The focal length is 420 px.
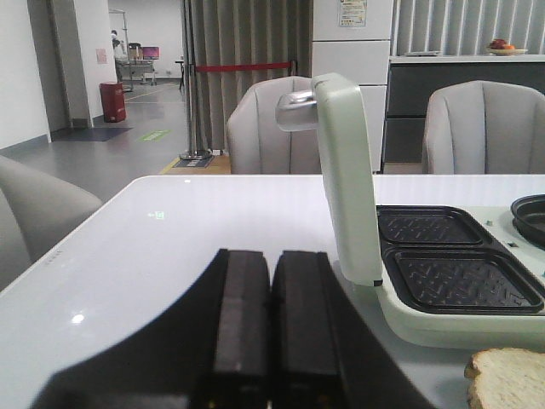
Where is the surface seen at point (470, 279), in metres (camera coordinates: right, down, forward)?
(0.193, 0.092, 0.412)

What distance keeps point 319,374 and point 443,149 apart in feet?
4.354

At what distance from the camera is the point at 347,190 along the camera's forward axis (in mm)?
312

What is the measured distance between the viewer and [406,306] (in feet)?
1.177

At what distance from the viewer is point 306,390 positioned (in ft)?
0.230

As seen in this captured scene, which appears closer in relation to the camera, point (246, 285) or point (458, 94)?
point (246, 285)

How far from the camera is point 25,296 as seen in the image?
19.25 inches

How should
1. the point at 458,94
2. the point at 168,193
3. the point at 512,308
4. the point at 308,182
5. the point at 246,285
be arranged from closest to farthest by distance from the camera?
the point at 246,285, the point at 512,308, the point at 168,193, the point at 308,182, the point at 458,94

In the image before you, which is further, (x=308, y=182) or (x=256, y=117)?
(x=256, y=117)

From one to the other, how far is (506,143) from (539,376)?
46.55 inches

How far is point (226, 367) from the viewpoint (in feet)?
0.237

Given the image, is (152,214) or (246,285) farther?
(152,214)

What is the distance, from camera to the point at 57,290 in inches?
19.78

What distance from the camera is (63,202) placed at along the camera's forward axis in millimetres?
735

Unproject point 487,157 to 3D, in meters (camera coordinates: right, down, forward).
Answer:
(0.690, -0.091, 1.356)

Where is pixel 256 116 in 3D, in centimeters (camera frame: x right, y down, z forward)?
(-6.4, -26.7, 160.8)

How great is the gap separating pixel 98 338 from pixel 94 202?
408mm

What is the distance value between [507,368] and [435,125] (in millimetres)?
1064

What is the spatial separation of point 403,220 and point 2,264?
0.599 meters

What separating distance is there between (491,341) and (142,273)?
39.7 cm

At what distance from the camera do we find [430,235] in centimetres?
50.7

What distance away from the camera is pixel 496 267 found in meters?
0.435

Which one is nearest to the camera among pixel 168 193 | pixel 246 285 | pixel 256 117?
pixel 246 285
